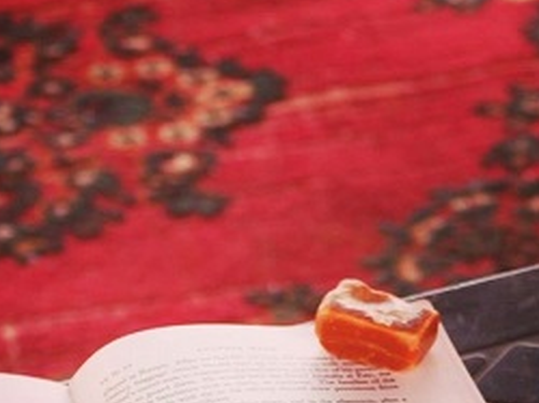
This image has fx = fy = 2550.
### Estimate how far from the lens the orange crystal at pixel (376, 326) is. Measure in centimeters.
85.7

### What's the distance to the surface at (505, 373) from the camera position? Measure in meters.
0.872

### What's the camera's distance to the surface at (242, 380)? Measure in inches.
33.5

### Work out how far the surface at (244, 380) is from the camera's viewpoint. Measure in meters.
0.850

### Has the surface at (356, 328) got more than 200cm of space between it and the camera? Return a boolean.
False

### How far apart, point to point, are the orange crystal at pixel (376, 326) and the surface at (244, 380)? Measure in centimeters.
4.8

